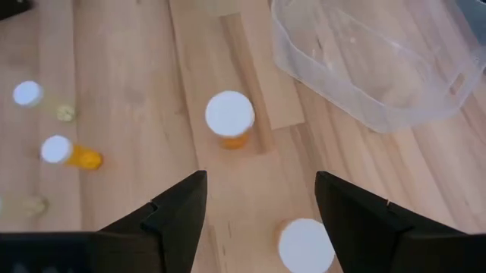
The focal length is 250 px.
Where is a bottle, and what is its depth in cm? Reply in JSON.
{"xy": [61, 152], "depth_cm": 22.9}
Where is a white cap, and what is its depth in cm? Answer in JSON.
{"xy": [230, 113], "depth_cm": 22.9}
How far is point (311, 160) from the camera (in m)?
0.281
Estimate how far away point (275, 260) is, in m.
0.253
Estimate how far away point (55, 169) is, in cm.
28.7
